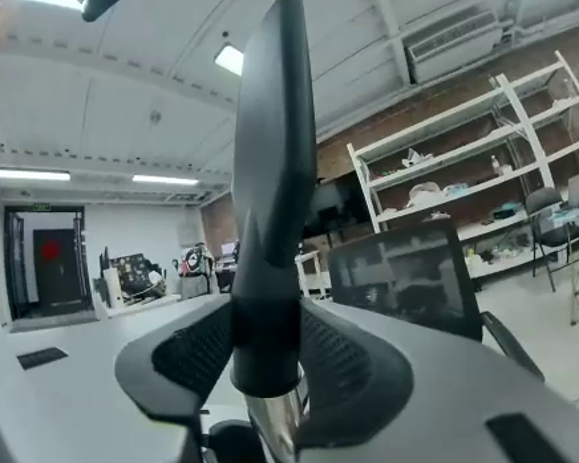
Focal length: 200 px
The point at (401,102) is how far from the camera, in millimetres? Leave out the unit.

2557

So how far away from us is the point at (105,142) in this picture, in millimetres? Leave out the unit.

2113

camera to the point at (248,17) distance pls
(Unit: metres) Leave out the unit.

1.189

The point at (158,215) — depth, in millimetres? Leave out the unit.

4873

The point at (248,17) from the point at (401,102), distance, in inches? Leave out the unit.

99.2

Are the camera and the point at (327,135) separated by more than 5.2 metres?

no

